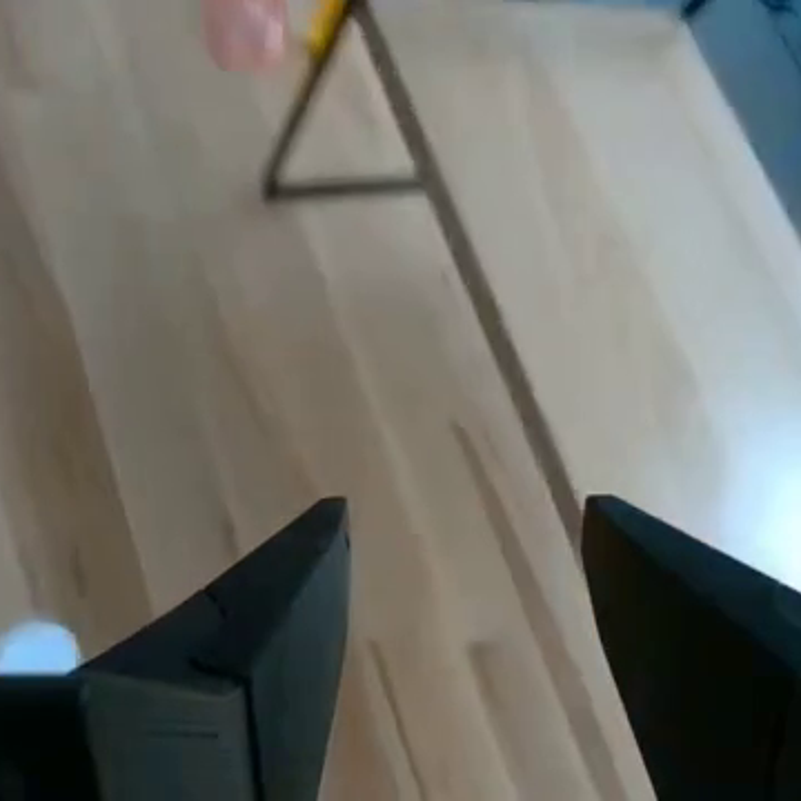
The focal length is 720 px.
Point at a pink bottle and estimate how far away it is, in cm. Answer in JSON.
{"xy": [250, 36], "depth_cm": 43.7}
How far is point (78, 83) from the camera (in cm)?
37.9
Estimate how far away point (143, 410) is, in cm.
33.5
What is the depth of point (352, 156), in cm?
44.3
